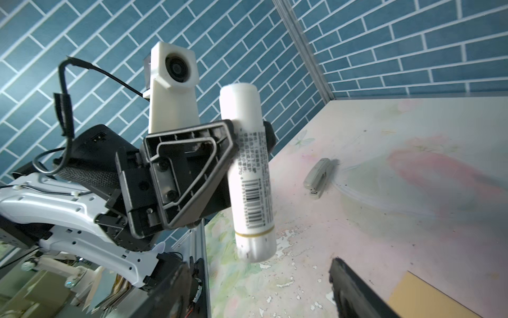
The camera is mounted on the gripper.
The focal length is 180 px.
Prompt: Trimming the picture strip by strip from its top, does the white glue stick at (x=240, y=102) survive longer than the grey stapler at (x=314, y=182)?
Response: no

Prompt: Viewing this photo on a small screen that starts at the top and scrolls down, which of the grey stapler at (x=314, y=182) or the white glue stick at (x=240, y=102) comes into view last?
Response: the grey stapler

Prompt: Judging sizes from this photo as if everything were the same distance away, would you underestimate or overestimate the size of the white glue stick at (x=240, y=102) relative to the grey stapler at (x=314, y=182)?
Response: overestimate

